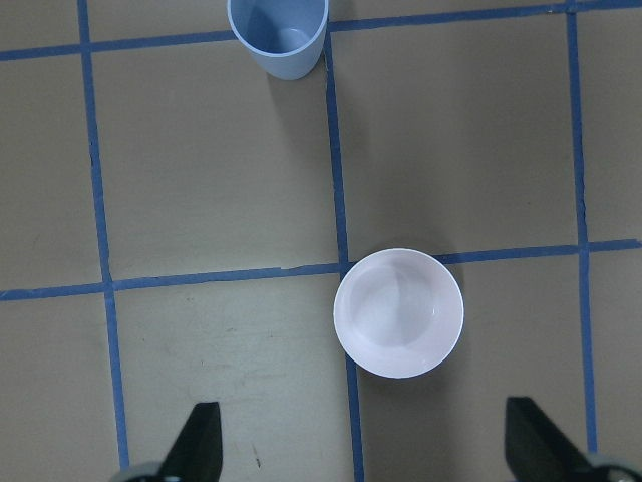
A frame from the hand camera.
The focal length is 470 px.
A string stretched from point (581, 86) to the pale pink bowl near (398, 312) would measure 29.1 centimeters.
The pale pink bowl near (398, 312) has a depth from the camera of 47.4 centimeters.
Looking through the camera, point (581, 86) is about 46.5 centimeters away.
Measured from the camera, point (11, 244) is 48.0 centimeters away.
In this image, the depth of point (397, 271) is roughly 47.0 centimeters.
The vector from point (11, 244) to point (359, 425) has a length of 40.6 centimeters.
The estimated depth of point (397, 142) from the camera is 47.1 centimeters.
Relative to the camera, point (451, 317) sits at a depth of 44.4 centimeters.
